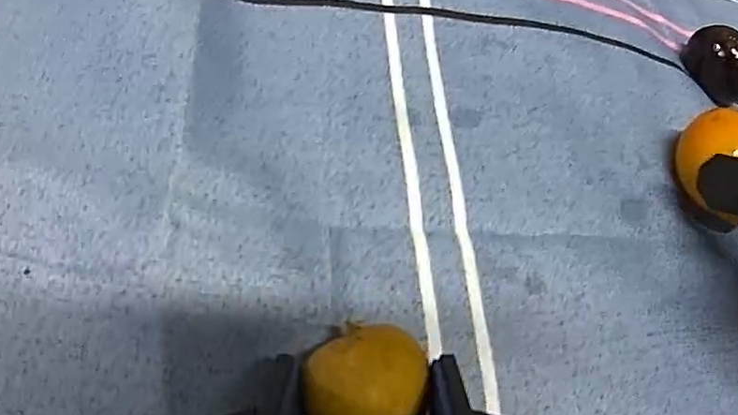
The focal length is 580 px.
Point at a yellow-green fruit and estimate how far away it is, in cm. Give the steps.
Position in the image: (364, 379)
Endpoints: (302, 384), (425, 391)
Size in pixels = sqrt((425 - 302)^2 + (391 - 384)^2) = 123 px
Actual size: about 2.5 cm
Distance = focal length * actual size / size in pixels = 580 * 2.5 / 123 = 11.8 cm
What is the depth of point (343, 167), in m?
0.157
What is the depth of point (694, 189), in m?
0.179
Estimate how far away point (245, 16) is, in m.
0.169
